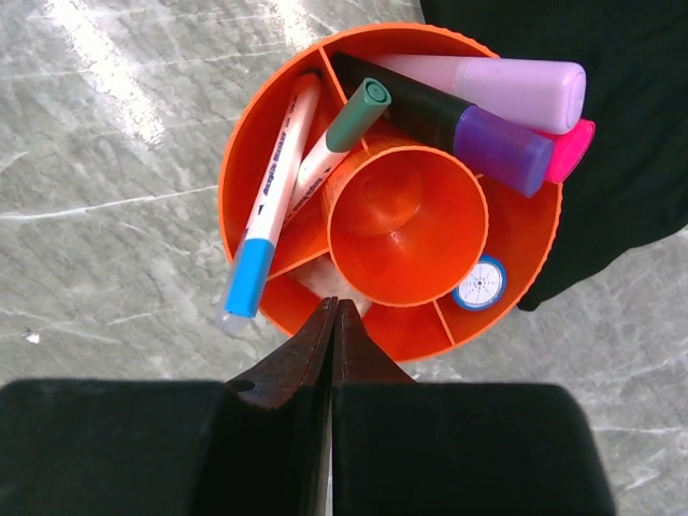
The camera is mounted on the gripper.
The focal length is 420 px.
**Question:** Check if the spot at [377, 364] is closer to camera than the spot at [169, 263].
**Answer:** Yes

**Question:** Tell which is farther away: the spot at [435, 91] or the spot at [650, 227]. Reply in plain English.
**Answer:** The spot at [650, 227] is the farther one.

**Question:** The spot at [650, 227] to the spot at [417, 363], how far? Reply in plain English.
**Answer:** It's about 178 mm.

